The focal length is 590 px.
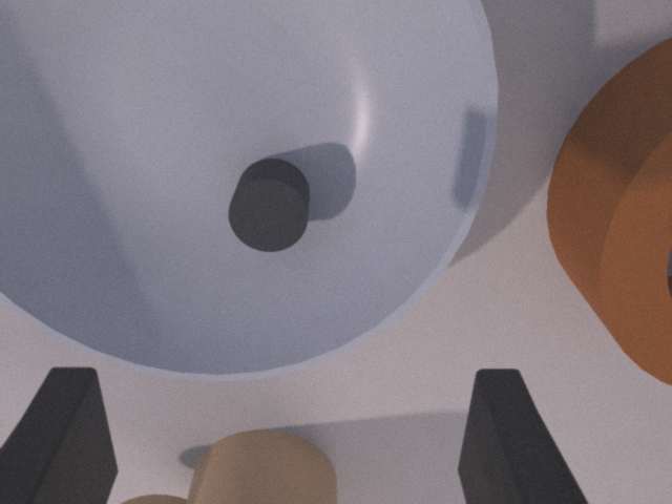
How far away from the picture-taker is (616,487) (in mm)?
285

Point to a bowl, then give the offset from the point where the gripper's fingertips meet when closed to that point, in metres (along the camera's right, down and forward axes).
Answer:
[174,145], offset (-0.047, -0.066, 0.097)

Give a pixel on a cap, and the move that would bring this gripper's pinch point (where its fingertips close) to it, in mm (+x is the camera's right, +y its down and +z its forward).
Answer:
(270, 206), offset (-13, -44, 83)

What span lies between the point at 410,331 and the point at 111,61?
0.149m

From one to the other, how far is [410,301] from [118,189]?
109 mm

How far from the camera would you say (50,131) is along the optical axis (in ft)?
0.630

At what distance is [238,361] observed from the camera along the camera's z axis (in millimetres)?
200

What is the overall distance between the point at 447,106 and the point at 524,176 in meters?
0.055

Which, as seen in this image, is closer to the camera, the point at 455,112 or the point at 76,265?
the point at 455,112

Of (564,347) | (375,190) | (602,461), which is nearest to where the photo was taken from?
(375,190)

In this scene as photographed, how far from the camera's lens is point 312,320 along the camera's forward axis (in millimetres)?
203

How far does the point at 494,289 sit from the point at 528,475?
0.159 metres

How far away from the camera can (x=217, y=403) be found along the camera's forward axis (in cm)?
25.8

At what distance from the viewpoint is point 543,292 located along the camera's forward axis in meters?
0.234

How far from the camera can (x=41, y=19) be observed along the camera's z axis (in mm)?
175

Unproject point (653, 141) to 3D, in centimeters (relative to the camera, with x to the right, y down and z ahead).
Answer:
(8.6, -3.0, 16.0)

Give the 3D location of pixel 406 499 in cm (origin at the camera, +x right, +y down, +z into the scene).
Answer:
(3.5, 12.1, 28.7)

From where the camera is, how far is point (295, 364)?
0.195 meters

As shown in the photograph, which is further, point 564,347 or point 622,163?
point 564,347
